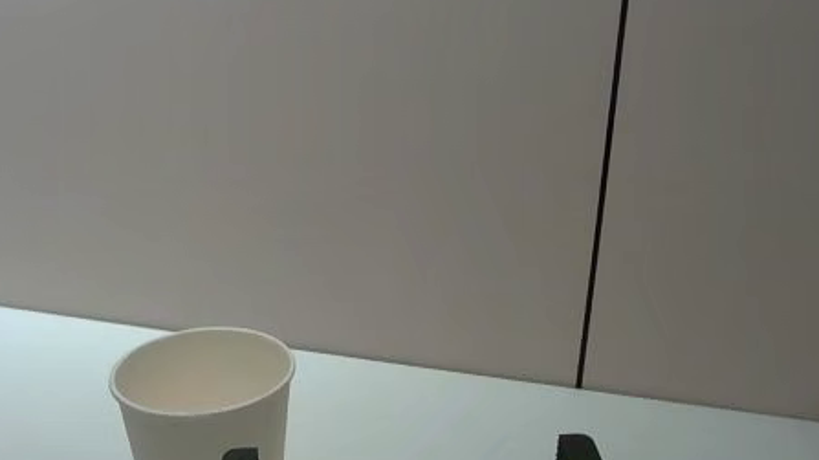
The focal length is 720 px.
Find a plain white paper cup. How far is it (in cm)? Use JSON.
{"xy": [200, 393], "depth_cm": 40.3}
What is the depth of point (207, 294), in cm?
62.0
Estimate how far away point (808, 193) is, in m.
0.47
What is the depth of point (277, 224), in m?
0.58
